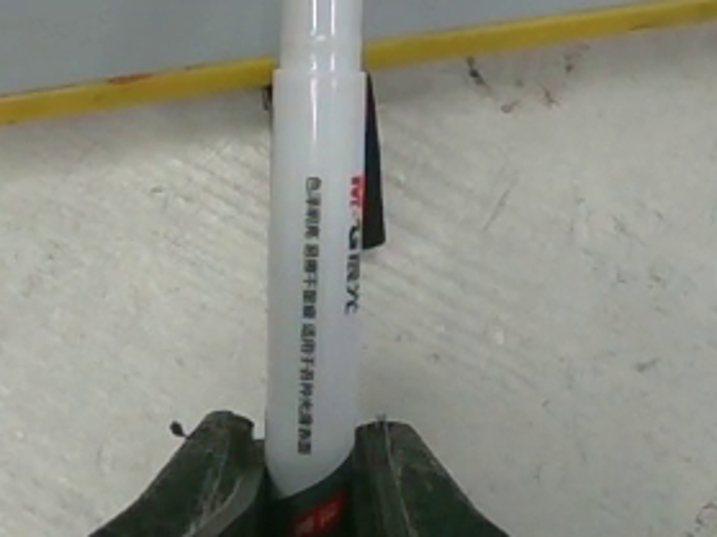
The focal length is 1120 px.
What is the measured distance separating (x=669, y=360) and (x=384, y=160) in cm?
5.8

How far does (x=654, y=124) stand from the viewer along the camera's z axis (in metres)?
0.189

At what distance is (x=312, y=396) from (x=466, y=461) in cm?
6.9

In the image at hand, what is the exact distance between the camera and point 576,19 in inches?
6.41

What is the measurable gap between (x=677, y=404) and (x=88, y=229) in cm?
10.2

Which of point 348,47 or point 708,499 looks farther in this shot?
point 708,499

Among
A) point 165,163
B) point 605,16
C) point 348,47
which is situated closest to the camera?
point 348,47

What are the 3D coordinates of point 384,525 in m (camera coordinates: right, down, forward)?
(0.002, 0.023, 0.099)

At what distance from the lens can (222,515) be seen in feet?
0.334

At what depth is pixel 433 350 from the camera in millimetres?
185

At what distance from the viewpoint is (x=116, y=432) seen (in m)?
0.181

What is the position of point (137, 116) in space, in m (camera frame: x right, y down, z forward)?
(-0.037, -0.025, 0.185)

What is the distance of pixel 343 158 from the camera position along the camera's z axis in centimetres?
11.4

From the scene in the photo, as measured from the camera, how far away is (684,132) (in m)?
0.189

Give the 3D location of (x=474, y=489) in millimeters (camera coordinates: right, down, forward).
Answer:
(19, 36, 183)

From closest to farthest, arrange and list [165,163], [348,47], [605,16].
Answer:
1. [348,47]
2. [605,16]
3. [165,163]

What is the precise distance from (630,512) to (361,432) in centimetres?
7.4

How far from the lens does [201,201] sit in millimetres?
184

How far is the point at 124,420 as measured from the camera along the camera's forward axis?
0.595 feet

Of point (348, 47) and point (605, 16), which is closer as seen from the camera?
point (348, 47)

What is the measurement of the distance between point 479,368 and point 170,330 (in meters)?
0.051
